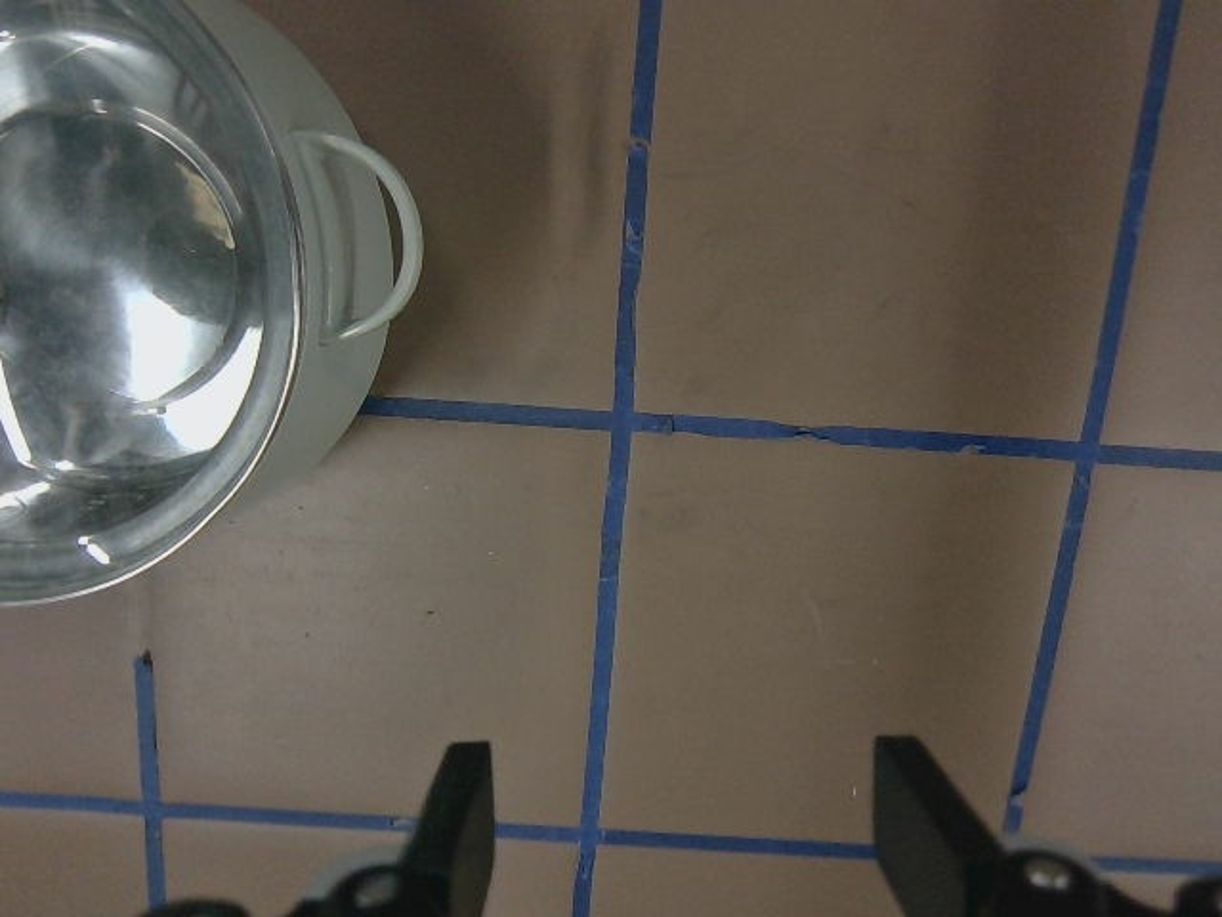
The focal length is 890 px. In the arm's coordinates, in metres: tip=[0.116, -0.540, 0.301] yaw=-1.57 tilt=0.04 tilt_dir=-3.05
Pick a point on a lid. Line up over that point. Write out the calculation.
Lid: at (149, 249)
Spot straight below the gripper: (637, 483)
Gap right in the image ≈ -0.199 m
Gap up in the image ≈ 0.116 m
Image right, in the arm's axes = (cos(yaw), sin(yaw)) = (cos(-1.57), sin(-1.57)) = (0.001, -1.000)
Image up, in the arm's axes = (-sin(yaw), cos(yaw)) = (1.000, 0.001)
Move = gap right × image right + gap up × image up = -0.199 × (0.001, -1.000) + 0.116 × (1.000, 0.001) = (0.116, 0.199) m
New position = tip + move = (0.116, -0.540) + (0.116, 0.199) = (0.232, -0.341) m
Distance to move = √(0.116² + 0.199²) = 0.230 m
Lined up before the move (within 0.02 m)? 0.230 ≥ 0.02, so no
